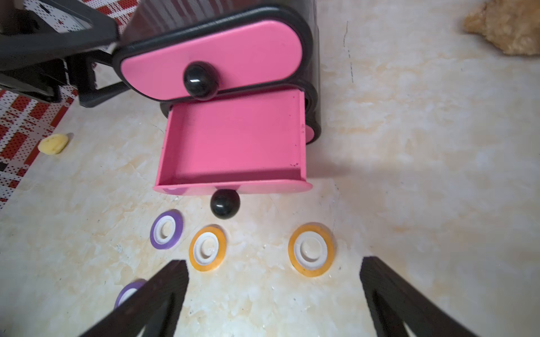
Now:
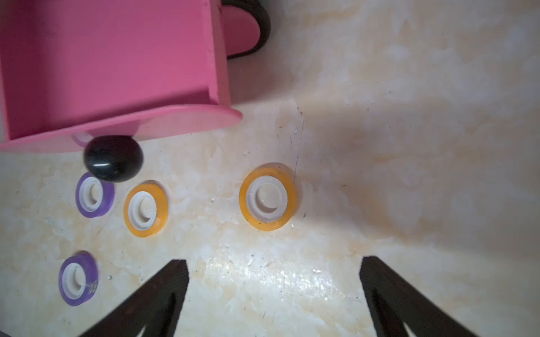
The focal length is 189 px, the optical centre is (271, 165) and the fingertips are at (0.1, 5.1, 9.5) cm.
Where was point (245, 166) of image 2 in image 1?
[293, 222]
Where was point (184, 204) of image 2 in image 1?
[240, 247]
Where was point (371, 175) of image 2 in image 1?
[392, 241]
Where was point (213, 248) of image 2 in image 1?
[260, 289]
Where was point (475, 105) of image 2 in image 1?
[464, 199]
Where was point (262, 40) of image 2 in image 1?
[314, 139]
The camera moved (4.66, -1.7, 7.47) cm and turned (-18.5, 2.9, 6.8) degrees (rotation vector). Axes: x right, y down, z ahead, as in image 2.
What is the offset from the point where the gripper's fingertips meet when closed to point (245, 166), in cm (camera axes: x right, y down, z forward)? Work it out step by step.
Match in image 1: (293, 222)
Lens distortion: small
With the camera's turn undone = (293, 222) rotated by (18.5, -2.9, -6.8) degrees = (285, 157)
Shift in x = 285 - 245 = 40 px
Pixels from centre = 285 - 271 = 14 px
Depth = (focal length * move right - pixels from centre * move ahead) / shift = (189 * 4.66 - 14 * 7.47) / 40 = (880.74 - 104.58) / 40 = 776.16 / 40 = 19.4 cm
Right of the camera = (x - centre x) * depth / focal length = (245 - 271) * 19.4 / 189 = -2.7 cm
Down from the camera = (y - centre y) * depth / focal length = (166 - 165) * 19.4 / 189 = 0.1 cm
Offset = (right, down, depth) - fingertips = (-2.7, 0.1, 19.4) - (0.1, 5.1, 9.5) = (-2.8, -5.0, 9.9) cm
Between the fingers? no
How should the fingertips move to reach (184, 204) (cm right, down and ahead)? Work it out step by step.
Match in image 1: (240, 247)
Lens distortion: small
With the camera's turn undone = (240, 247) rotated by (18.5, -2.9, -6.8) degrees = (239, 185)
Shift in x = 239 - 184 = 55 px
Pixels from centre = 239 - 271 = -32 px
Depth = (focal length * move right - pixels from centre * move ahead) / shift = (189 * 4.66 - (-32) * 7.47) / 55 = (880.74 - (-239.04)) / 55 = 1119.78 / 55 = 20.4 cm
Right of the camera ~ -9.3 cm
Down from the camera ~ 3.9 cm
Offset = (right, down, depth) - fingertips = (-9.3, 3.9, 20.4) - (0.1, 5.1, 9.5) = (-9.4, -1.2, 10.9) cm
Between the fingers? no
